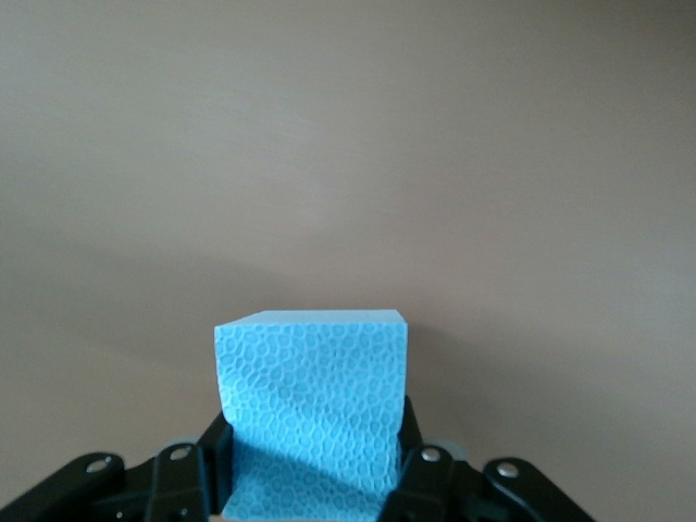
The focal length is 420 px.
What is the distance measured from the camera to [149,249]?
263mm

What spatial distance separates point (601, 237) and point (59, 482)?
11.25 inches

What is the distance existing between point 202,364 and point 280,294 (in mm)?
68

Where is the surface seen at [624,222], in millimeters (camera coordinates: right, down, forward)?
(170, -25, 259)

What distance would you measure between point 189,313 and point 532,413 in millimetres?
228

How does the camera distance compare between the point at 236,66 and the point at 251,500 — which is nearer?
the point at 251,500

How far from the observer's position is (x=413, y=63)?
0.834ft

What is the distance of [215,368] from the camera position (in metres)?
0.268

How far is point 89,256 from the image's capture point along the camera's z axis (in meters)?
0.264

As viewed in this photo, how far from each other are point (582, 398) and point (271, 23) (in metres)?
0.305

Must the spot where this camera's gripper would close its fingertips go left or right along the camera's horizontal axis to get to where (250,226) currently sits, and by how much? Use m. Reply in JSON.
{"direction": "left", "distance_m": 0.051}

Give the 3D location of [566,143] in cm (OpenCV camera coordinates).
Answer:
(13.2, -7.3, 25.6)

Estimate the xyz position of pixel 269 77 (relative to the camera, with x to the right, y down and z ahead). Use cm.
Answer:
(-5.0, -11.3, 25.6)

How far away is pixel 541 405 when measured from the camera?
0.879 ft

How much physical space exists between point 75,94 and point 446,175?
0.768ft

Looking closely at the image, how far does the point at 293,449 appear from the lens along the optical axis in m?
0.131

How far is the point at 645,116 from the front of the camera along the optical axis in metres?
0.255

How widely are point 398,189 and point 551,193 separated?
0.311 feet

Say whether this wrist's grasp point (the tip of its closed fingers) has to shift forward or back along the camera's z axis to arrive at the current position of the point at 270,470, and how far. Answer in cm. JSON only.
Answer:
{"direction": "back", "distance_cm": 3.2}

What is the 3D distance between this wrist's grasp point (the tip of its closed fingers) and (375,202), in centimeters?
13.9

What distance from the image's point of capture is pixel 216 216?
0.262 m

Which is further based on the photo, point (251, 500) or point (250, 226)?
point (250, 226)

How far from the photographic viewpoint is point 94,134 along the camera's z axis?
25.9 centimetres

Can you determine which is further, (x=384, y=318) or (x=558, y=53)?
(x=558, y=53)

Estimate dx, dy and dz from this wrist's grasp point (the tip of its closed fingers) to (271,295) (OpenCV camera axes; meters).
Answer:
(-0.039, -0.039, 0.101)
